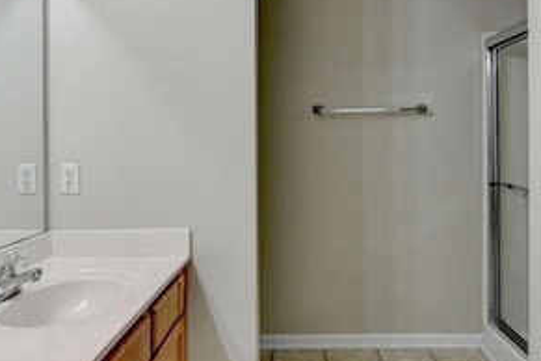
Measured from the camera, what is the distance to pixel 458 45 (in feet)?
9.39

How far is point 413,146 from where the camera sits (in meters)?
2.94

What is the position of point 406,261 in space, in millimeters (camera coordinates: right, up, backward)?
(846, -483, -3028)

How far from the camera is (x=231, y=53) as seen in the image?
1956mm

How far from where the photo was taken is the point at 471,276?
299 cm

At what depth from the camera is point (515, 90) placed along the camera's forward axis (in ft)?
8.58

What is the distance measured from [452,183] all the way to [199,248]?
1671 millimetres

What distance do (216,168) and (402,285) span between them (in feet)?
5.27

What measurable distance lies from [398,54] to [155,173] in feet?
5.52

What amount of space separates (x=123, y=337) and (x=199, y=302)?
0.67 meters

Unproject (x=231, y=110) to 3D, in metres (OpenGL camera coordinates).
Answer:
(-0.15, 0.29, -1.98)

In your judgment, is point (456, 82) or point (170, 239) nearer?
point (170, 239)

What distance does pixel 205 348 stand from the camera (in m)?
2.10

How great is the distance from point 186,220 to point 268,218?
108 cm

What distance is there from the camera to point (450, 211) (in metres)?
2.96

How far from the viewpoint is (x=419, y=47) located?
2.89 m

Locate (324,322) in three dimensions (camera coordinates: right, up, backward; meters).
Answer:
(0.35, -0.85, -3.12)

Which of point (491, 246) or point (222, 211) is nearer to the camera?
point (222, 211)

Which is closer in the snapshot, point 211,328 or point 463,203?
point 211,328

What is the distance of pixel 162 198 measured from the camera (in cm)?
205

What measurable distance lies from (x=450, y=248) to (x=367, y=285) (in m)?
0.56
